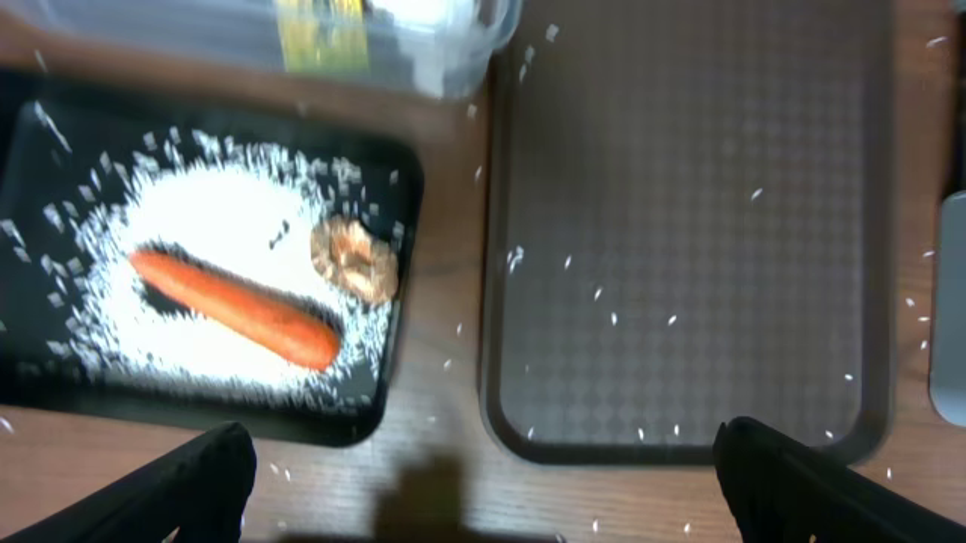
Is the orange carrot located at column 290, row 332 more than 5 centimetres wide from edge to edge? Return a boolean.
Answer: false
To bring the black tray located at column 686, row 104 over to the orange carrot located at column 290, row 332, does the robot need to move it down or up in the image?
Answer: down
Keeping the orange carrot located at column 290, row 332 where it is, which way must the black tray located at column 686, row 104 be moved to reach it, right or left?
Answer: left
